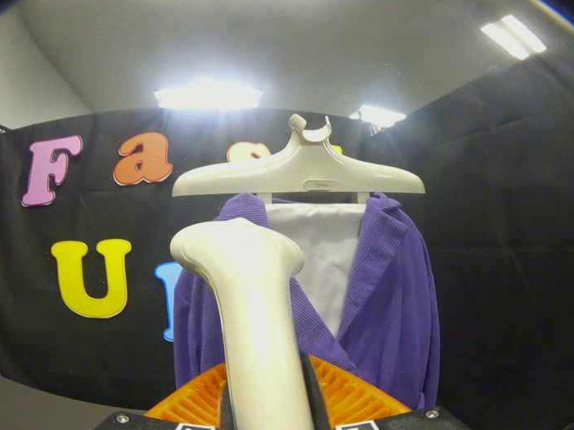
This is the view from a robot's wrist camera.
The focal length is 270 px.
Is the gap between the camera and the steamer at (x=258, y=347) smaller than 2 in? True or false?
False.
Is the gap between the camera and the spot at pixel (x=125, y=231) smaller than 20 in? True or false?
False.
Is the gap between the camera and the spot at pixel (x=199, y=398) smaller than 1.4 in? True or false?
False.
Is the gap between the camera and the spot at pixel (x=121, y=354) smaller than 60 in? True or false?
True.
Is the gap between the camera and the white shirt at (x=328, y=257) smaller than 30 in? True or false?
True.
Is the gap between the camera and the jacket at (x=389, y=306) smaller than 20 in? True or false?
True.
